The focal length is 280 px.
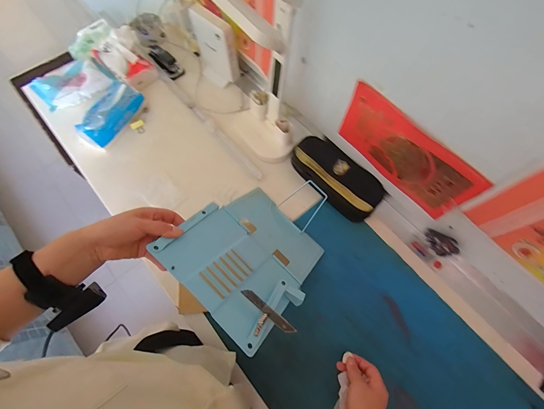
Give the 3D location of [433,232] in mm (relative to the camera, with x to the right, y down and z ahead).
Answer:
(324, 57, 561)

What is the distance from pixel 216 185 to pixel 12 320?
15.97 inches

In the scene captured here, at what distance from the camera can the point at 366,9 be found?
553 mm

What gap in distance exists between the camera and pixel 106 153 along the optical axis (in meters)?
0.679

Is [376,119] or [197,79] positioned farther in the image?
[197,79]

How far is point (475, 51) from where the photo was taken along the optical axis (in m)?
0.555

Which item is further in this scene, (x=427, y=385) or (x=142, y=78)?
(x=142, y=78)

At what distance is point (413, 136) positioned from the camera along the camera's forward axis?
47.5 centimetres

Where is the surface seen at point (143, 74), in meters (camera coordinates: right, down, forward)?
(-0.334, -0.337, 0.724)

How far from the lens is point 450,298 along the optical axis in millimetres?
579

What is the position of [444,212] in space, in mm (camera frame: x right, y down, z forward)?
(325, 14, 528)

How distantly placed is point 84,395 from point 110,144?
60.7 centimetres

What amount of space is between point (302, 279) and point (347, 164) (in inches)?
11.79

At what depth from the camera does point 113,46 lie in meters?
0.724

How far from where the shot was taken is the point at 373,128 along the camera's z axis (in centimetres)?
53.6

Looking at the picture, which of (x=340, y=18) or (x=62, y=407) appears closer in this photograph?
(x=62, y=407)

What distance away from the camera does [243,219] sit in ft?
1.780

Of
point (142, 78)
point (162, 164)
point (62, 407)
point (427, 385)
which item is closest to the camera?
point (62, 407)

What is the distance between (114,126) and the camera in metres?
0.657

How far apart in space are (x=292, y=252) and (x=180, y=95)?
0.496 m

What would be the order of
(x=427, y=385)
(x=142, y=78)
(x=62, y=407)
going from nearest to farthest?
(x=62, y=407)
(x=427, y=385)
(x=142, y=78)

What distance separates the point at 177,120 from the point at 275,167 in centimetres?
27.1

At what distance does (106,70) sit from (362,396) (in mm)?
899
